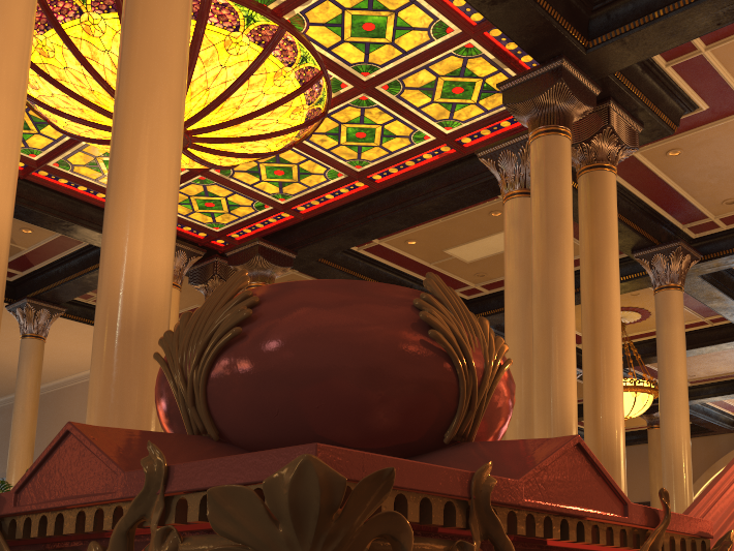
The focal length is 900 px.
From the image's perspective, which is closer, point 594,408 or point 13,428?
point 594,408

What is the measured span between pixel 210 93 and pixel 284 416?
25.6 feet

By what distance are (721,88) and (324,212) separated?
4736 millimetres

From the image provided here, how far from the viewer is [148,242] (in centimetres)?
440

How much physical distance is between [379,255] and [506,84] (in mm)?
4873

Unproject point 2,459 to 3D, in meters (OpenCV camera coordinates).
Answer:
(-8.53, 4.32, 20.97)

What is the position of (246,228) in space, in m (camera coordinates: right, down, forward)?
(-1.56, -0.58, 11.92)

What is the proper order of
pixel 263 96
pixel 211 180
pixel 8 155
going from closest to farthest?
pixel 8 155 < pixel 263 96 < pixel 211 180

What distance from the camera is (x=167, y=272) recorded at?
14.6 ft

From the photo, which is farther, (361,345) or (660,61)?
(660,61)

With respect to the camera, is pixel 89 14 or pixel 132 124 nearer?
pixel 132 124

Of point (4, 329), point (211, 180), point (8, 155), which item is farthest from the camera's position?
point (4, 329)

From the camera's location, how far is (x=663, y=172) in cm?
1035

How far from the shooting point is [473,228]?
38.9ft

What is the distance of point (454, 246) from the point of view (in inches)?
488

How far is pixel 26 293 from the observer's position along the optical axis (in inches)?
542

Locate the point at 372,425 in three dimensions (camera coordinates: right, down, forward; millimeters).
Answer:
(5, 104, 616)

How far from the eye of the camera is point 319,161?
10226 millimetres

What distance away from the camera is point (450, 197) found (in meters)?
10.3

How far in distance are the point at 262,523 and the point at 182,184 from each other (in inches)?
419

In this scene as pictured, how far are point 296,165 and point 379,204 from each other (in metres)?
1.16

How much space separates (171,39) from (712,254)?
9029 millimetres

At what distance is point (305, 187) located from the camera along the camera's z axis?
10805 mm
